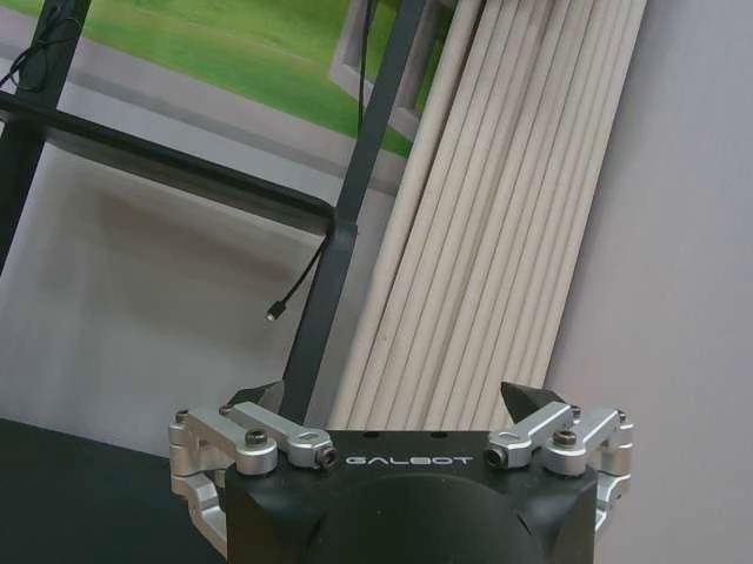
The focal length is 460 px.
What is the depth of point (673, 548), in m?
0.562
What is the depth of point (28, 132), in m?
0.676
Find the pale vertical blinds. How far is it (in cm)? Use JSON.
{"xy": [494, 235], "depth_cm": 82.1}
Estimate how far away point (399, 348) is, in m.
0.795
